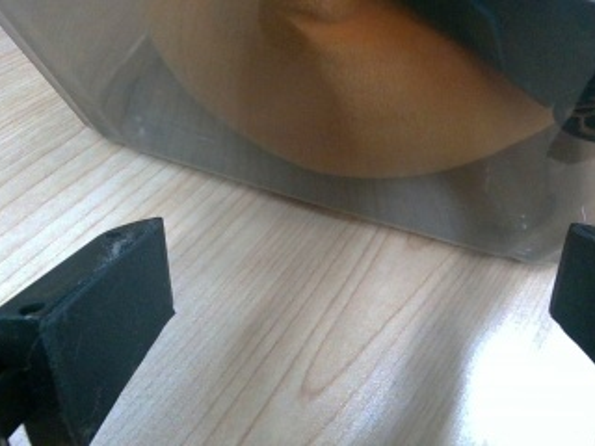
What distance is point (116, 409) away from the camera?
114 mm

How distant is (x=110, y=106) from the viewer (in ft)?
0.460

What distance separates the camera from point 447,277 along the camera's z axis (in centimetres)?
13.3

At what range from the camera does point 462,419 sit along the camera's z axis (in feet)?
0.369

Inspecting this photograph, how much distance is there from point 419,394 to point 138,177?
120 mm

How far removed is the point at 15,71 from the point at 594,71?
20.6 centimetres

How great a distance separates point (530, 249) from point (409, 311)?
0.146 feet

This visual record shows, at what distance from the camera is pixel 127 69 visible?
0.120 m

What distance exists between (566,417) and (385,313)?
0.195ft

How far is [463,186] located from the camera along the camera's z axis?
0.323ft

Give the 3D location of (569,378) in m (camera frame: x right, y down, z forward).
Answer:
(0.084, 0.048, 0.118)

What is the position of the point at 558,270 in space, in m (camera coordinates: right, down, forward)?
(0.058, 0.010, 0.085)

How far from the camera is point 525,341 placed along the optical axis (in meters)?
0.123

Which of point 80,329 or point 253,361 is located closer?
point 80,329

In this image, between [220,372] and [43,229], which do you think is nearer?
[220,372]

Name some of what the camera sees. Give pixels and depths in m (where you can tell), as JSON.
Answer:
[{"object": "orange toy", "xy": [348, 103]}, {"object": "bin wall", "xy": [79, 84], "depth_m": 0.137}]

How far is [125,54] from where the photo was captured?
11.5 centimetres
